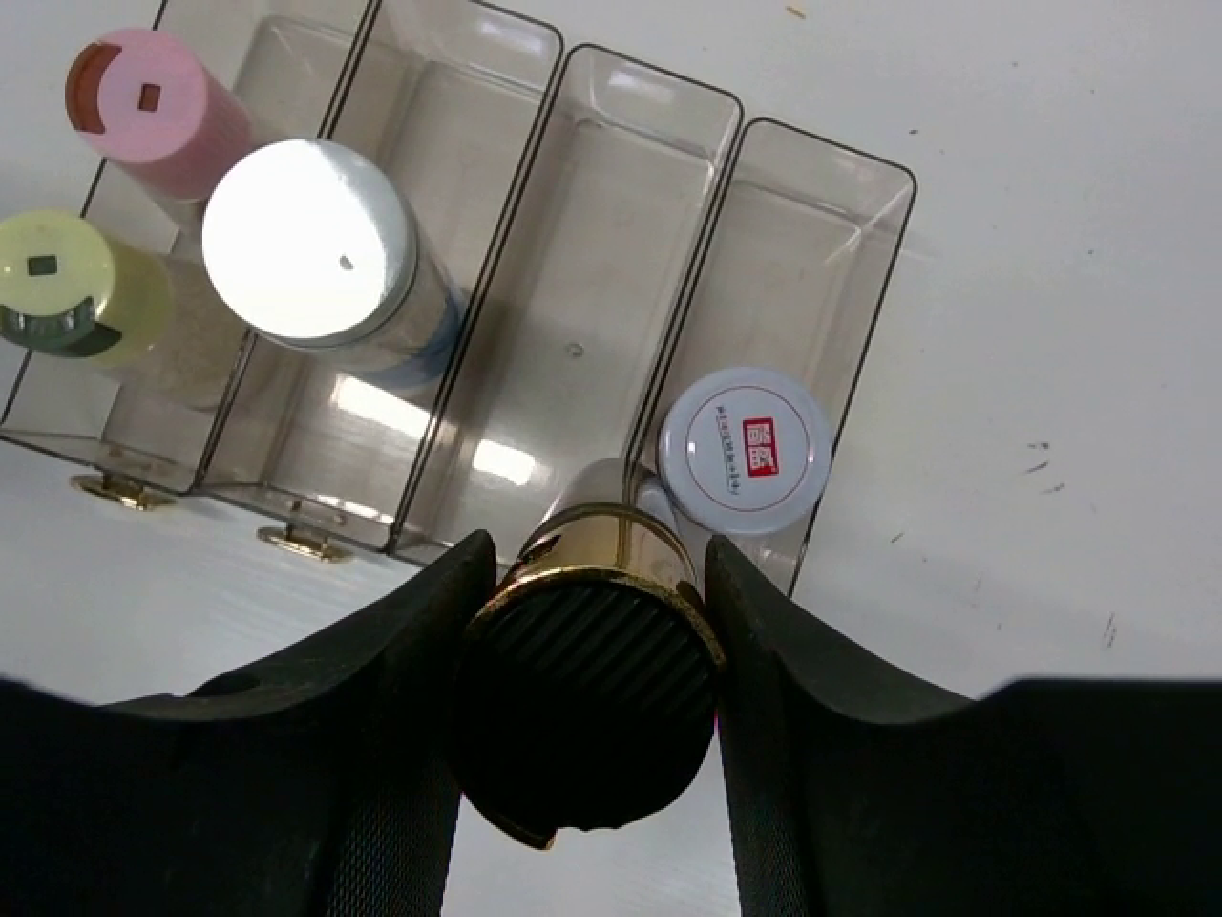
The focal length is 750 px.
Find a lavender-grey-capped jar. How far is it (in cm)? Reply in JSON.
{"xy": [747, 451], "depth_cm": 26.0}
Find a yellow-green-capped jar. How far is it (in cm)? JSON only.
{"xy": [60, 281], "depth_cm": 24.1}
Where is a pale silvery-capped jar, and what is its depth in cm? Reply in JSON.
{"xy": [306, 241], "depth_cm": 20.1}
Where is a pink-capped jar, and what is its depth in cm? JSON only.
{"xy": [159, 98], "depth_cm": 24.5}
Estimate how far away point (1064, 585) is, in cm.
36.5
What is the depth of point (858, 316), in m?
0.37
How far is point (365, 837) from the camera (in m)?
0.08
